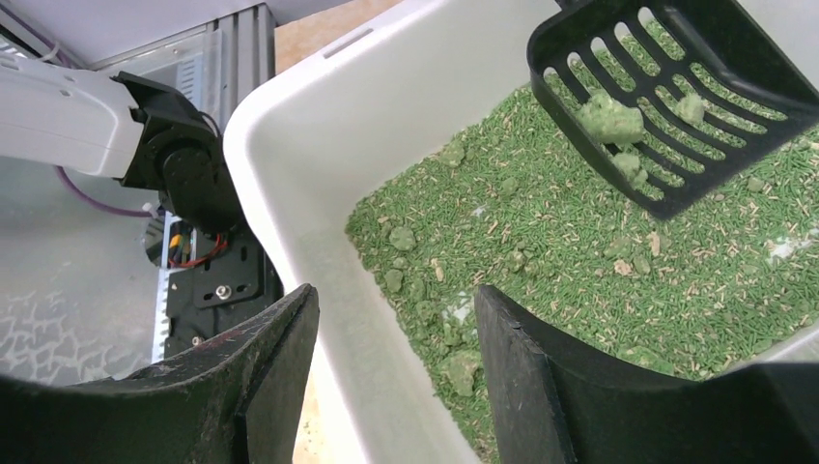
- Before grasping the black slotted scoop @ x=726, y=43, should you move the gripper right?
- yes
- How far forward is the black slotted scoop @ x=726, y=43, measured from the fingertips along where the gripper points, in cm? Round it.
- roughly 13 cm
